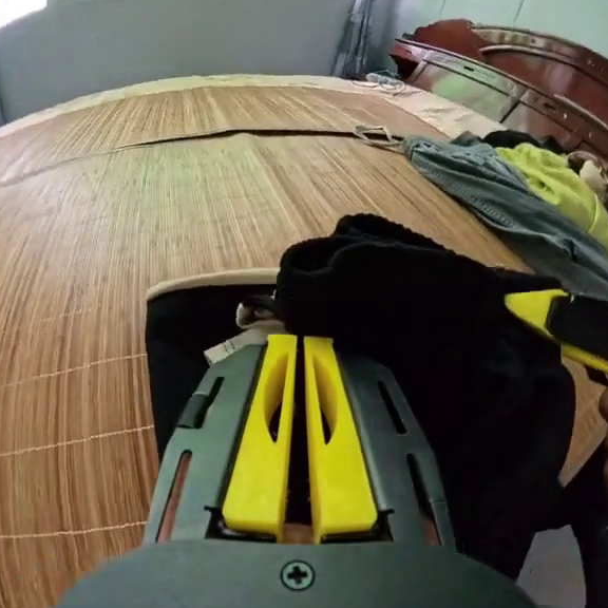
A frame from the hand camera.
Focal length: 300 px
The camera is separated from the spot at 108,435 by 0.218 metres.
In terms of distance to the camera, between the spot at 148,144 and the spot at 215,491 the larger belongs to the spot at 148,144.
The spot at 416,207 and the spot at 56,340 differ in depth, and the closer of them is the spot at 56,340.
